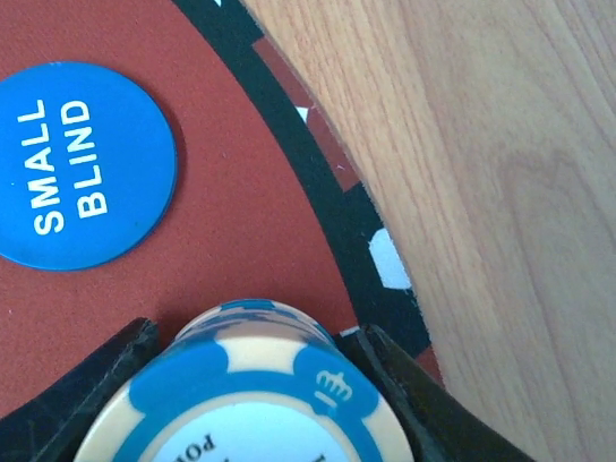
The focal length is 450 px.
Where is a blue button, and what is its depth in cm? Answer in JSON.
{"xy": [63, 155], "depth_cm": 9.9}
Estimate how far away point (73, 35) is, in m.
0.109
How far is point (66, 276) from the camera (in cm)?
9.8
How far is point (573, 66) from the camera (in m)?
0.128
